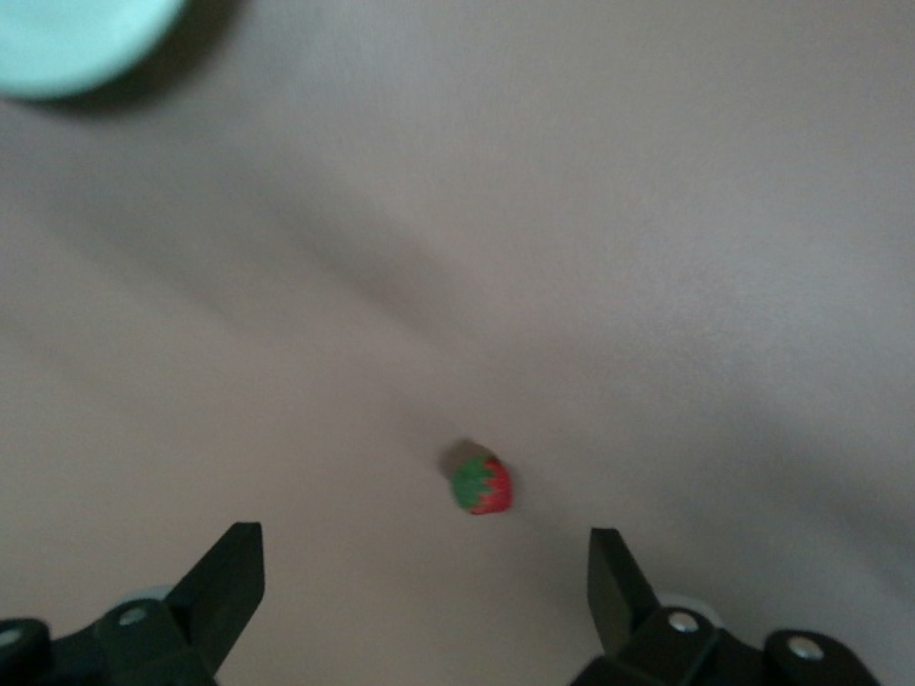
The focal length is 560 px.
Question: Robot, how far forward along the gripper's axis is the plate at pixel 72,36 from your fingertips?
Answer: I'd say 11.4cm.

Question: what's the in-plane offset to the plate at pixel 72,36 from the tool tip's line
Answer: That's 17.5cm to the left and 20.1cm up.

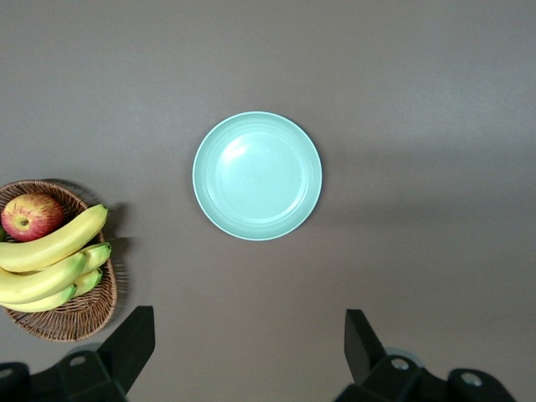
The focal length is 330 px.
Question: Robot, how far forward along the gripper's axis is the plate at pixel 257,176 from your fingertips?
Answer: I'd say 35.9cm.

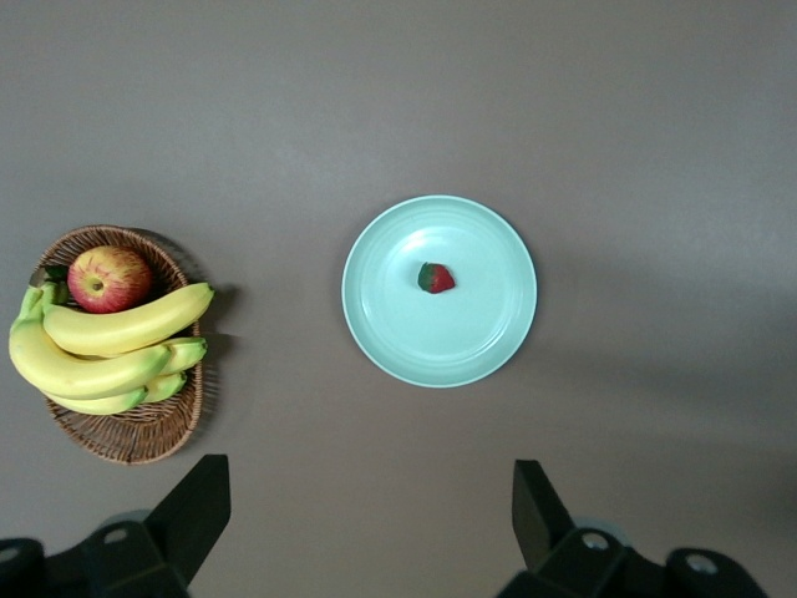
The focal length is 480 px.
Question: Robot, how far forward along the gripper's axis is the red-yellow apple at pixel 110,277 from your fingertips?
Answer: I'd say 32.7cm.

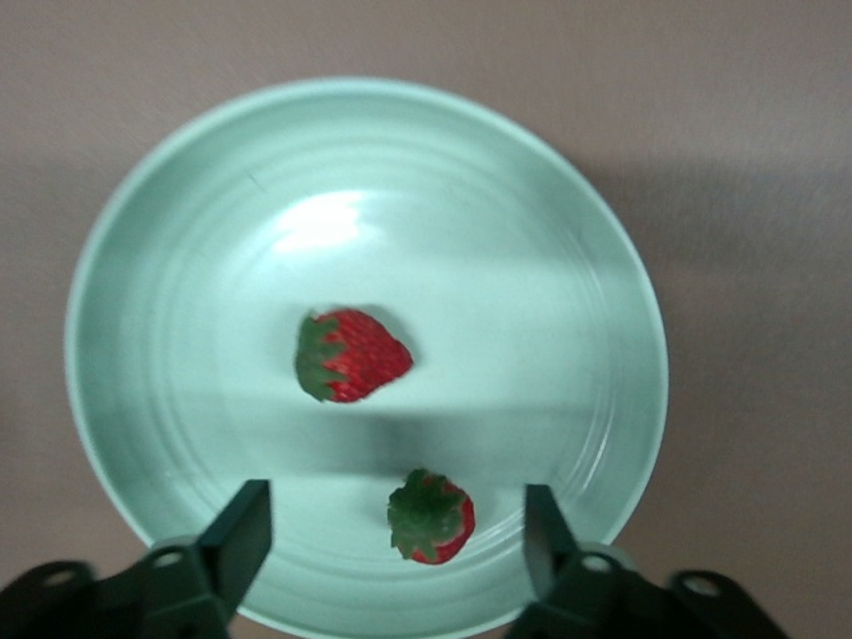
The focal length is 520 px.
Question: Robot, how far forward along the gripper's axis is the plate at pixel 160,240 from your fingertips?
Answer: I'd say 1.4cm.

